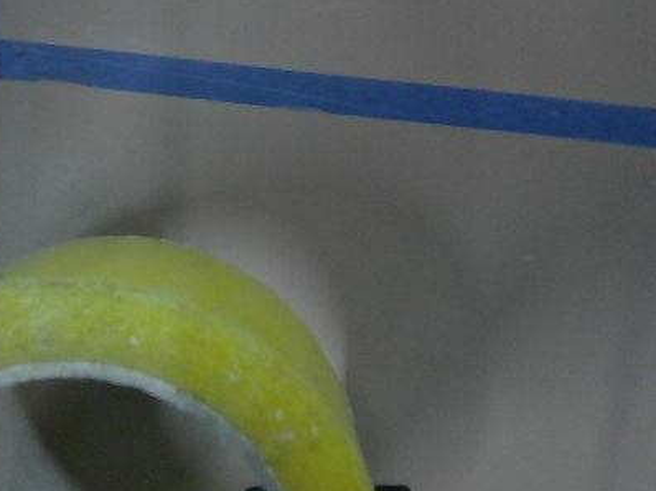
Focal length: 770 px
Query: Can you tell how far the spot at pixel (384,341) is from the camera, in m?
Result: Around 0.215 meters.
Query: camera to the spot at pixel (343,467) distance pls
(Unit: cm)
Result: Around 13.2 centimeters.
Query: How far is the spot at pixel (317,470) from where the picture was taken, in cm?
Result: Around 13.1 centimeters.
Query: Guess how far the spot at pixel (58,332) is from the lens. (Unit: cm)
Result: Around 12.5 centimeters.
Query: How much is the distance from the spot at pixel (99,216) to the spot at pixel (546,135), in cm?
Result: Around 12.3 centimeters.
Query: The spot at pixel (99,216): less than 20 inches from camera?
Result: Yep.
